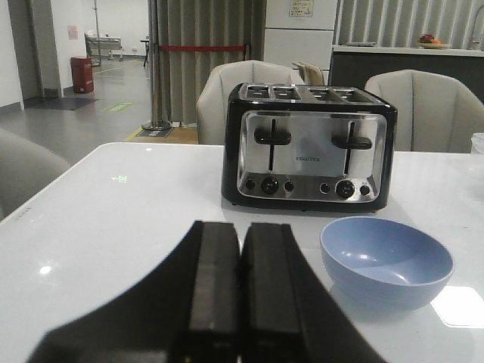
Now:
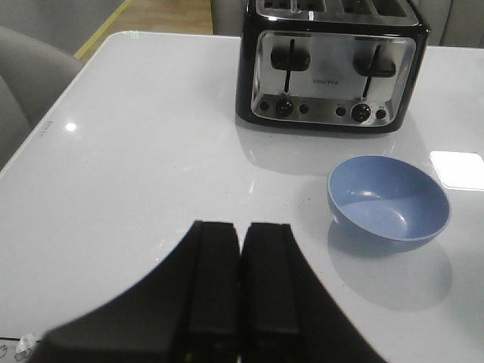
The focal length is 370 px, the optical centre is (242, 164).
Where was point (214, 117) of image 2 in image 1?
[200, 202]
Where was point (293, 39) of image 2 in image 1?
[274, 119]
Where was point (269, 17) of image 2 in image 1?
[251, 101]
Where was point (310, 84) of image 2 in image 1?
[293, 161]
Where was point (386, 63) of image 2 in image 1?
[362, 138]
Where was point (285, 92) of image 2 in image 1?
[270, 170]
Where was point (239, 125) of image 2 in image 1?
[225, 208]
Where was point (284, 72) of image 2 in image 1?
[268, 149]
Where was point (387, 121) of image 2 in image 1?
[372, 197]
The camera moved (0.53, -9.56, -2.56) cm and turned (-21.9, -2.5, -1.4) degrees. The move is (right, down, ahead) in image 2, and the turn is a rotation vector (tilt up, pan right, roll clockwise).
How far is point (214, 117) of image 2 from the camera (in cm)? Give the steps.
Match in image 1: (200, 202)
Lens distortion: small
Corrected for the turn = (200, 202) rotated by (21.9, 2.5, 1.4) degrees = (216, 57)
Disparity in y = 57 − 117 = -60 px
Pixels from centre = 57 − 164 = -107 px
Depth = (focal length × move down − pixels from centre × move ahead) ÷ disparity = (370 × (-9.56) − (-107) × (-2.56)) ÷ (-60) = (-3537.2 − 273.92) ÷ (-60) = -3811.12 ÷ (-60) = 63.5 cm
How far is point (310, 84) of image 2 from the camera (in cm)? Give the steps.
Match in image 1: (293, 161)
Lens distortion: small
Corrected for the turn = (293, 161) rotated by (21.9, 2.5, 1.4) degrees = (316, 13)
Disparity in y = 13 − 84 = -71 px
Pixels from centre = 13 − 164 = -151 px
Depth = (focal length × move down − pixels from centre × move ahead) ÷ disparity = (370 × (-9.56) − (-151) × (-2.56)) ÷ (-71) = (-3537.2 − 386.56) ÷ (-71) = -3923.76 ÷ (-71) = 55.3 cm
